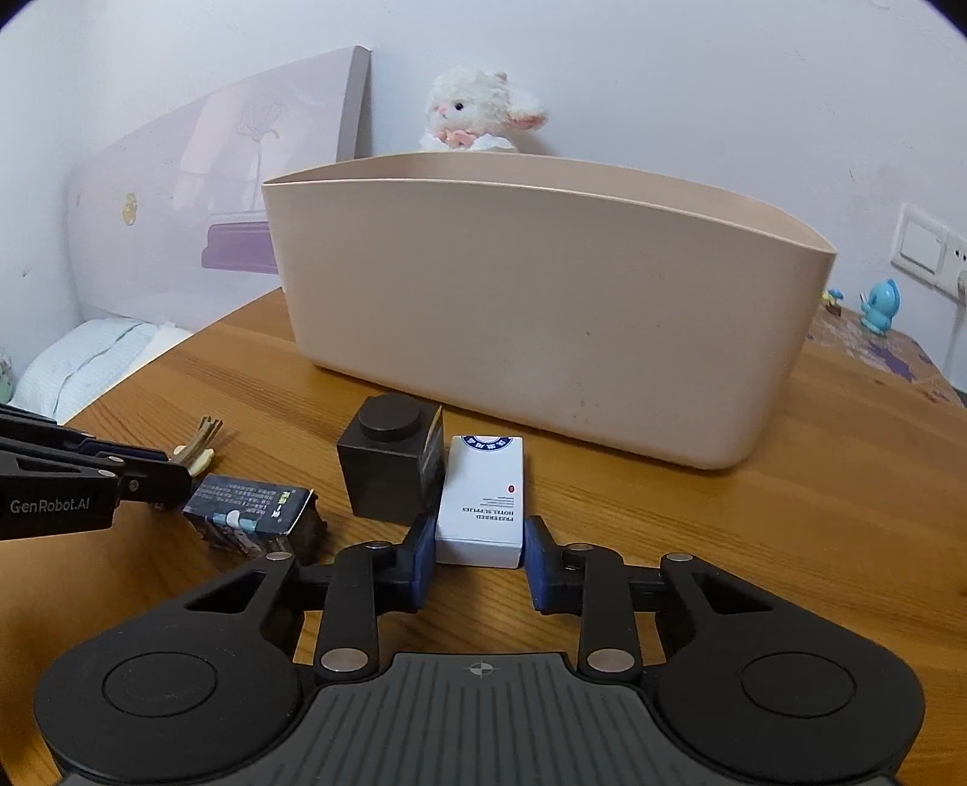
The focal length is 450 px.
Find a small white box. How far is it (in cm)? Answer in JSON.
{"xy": [484, 499], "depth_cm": 15.3}
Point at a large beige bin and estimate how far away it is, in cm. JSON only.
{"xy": [532, 303], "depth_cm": 17.3}
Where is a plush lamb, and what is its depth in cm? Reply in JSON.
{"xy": [478, 112], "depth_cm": 44.2}
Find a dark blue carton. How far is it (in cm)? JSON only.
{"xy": [251, 505], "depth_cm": 15.2}
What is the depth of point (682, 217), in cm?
12.8
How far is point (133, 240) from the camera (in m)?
0.858
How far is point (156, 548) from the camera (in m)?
0.159
